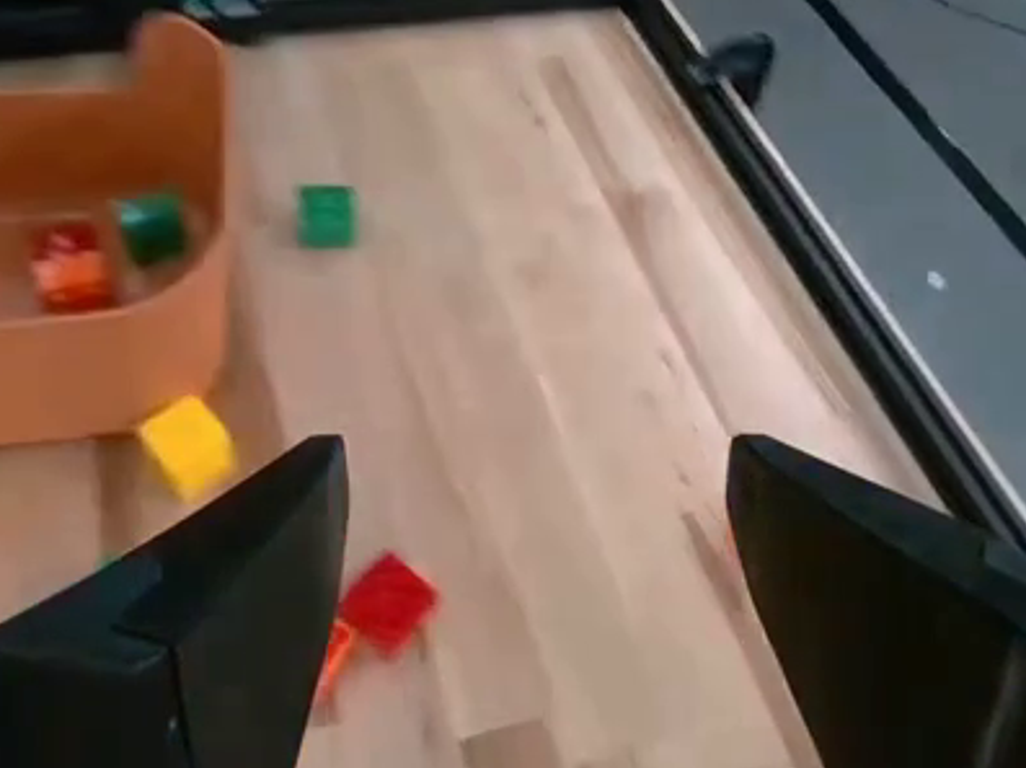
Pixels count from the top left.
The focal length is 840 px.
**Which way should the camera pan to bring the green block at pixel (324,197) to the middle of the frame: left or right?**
left

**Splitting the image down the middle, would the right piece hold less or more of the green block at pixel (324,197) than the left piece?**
less

